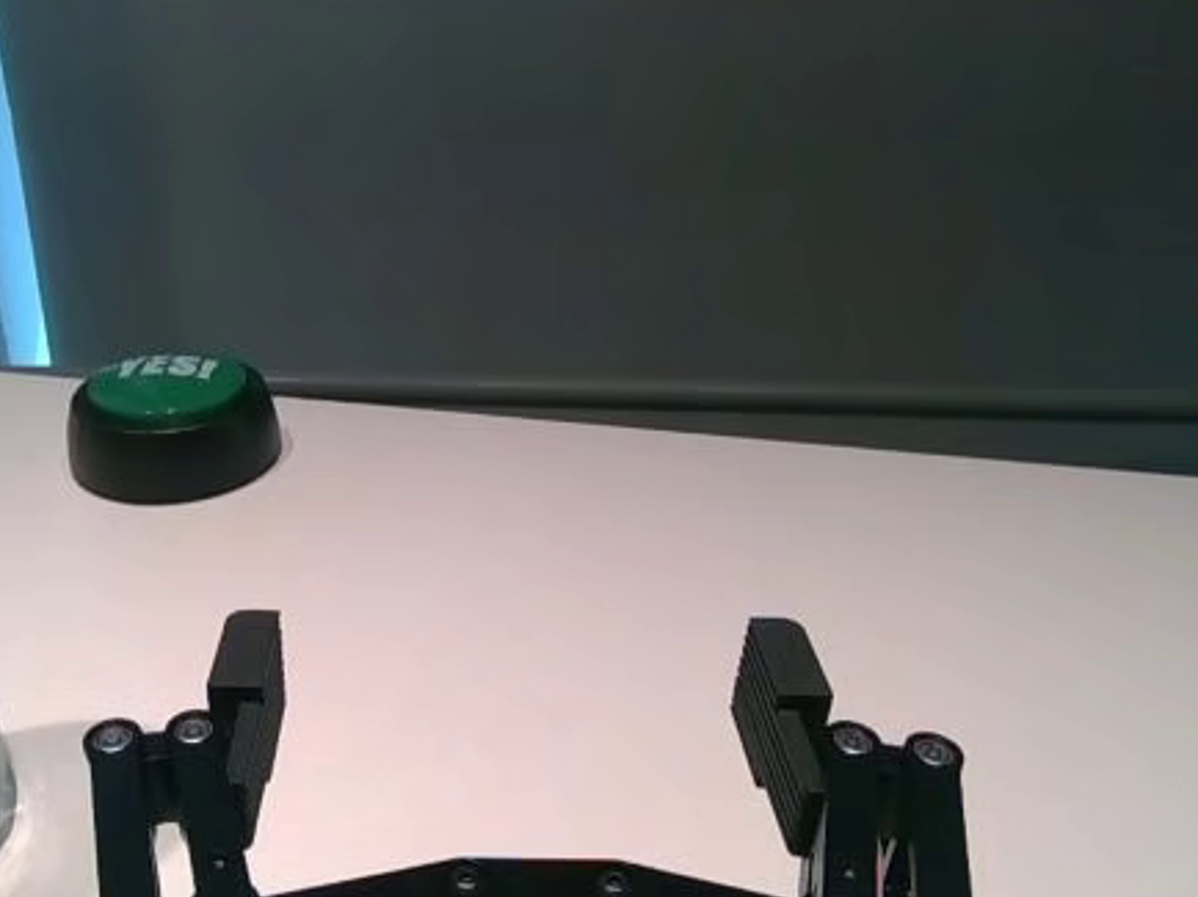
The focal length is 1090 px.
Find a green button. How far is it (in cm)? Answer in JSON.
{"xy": [167, 390], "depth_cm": 43.0}
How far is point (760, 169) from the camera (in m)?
0.939
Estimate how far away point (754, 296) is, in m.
0.996
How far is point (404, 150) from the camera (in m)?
0.953
